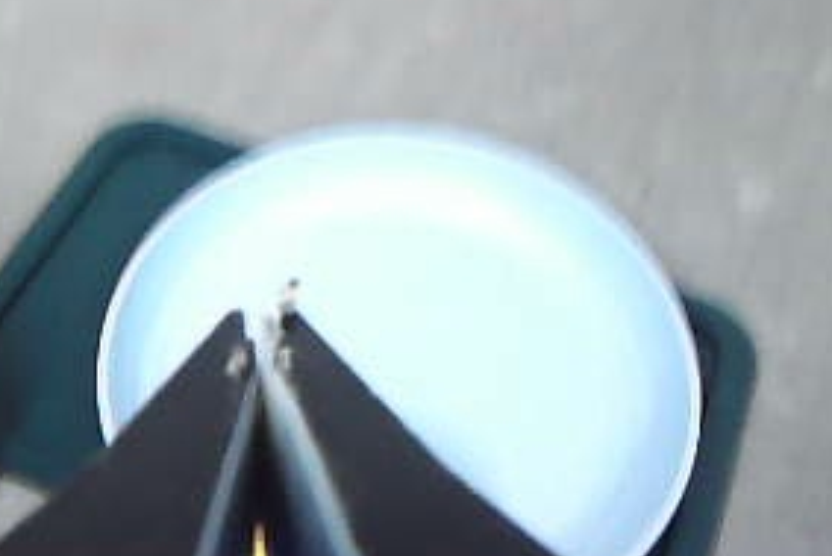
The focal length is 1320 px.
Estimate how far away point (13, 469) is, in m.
0.448
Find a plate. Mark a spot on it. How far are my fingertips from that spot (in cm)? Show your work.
Where the fingertips would meet: at (272, 408), depth ≈ 12.3 cm
Plate: at (468, 278), depth ≈ 48.4 cm
Ahead = object depth - fingertip depth = 48.4 - 12.3 = 36.1 cm
Right of the fingertips ≈ 7.5 cm
Down from the fingertips ≈ 3.9 cm
Distance = sqrt(ahead^2 + right^2 + down^2) = sqrt(36.1^2 + 7.5^2 + 3.9^2) = 37.1 cm
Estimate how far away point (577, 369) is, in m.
0.454
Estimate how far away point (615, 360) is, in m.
0.452
